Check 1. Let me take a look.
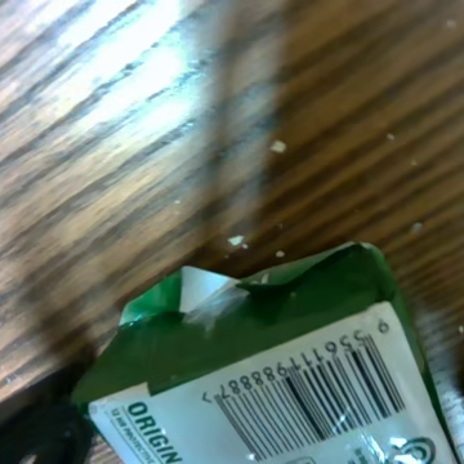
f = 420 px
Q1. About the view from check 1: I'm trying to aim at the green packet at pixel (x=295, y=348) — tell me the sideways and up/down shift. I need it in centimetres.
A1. Shift 0.3 centimeters to the right and 3.1 centimeters up.

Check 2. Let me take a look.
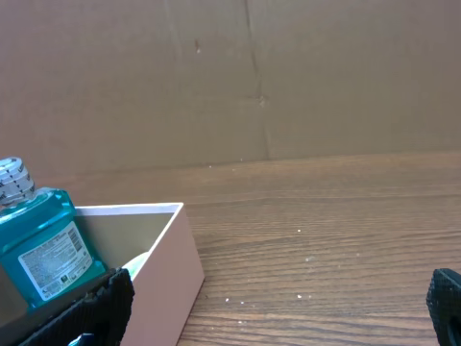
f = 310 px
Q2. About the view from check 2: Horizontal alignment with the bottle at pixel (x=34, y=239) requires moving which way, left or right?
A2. My answer: left.

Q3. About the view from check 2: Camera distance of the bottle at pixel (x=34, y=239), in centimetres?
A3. The bottle at pixel (x=34, y=239) sits about 28.3 centimeters away.

